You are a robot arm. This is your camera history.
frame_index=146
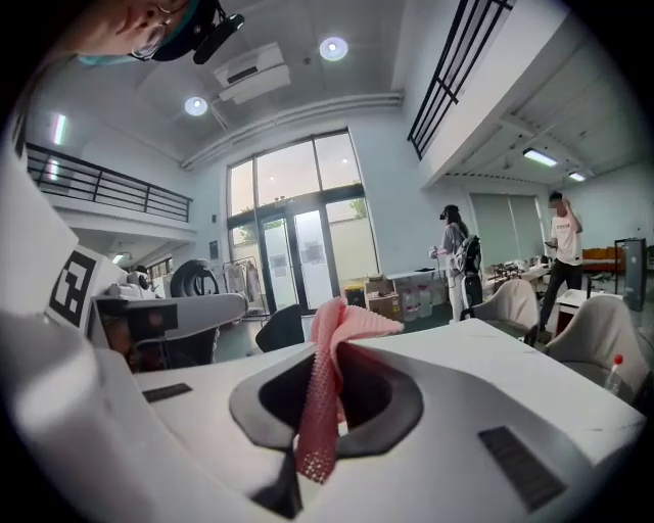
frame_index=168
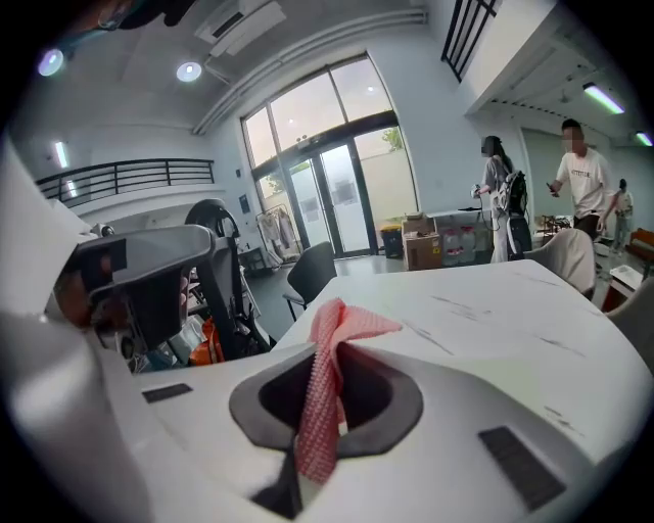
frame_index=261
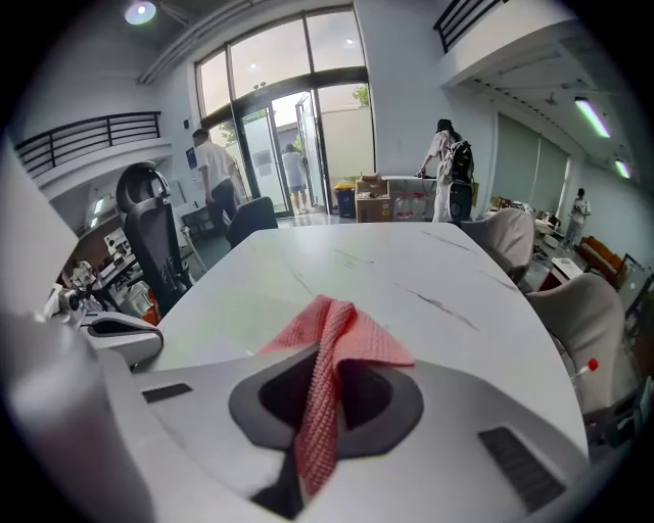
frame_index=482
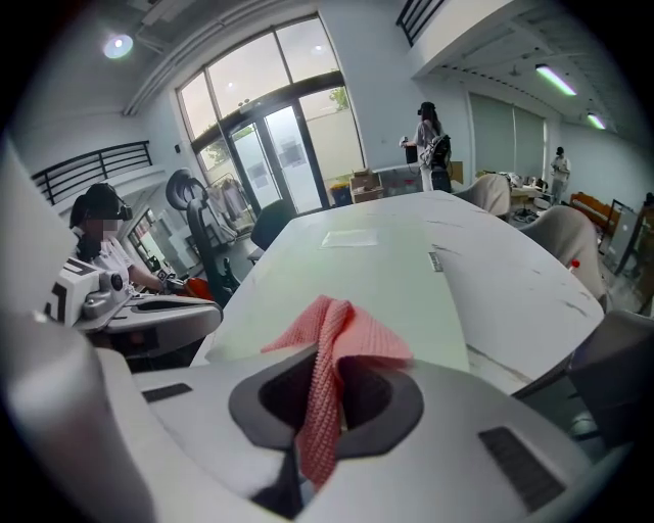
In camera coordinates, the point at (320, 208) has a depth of 11 ft.
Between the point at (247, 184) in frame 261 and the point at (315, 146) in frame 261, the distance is 5 ft.
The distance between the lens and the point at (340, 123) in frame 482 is 8 ft.
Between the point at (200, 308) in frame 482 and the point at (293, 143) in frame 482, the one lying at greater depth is the point at (293, 143) in frame 482.
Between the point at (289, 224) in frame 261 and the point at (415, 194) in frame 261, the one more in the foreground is the point at (415, 194) in frame 261.
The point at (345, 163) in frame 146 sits 11 ft from the camera.
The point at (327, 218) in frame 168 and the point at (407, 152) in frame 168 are 7 ft apart.
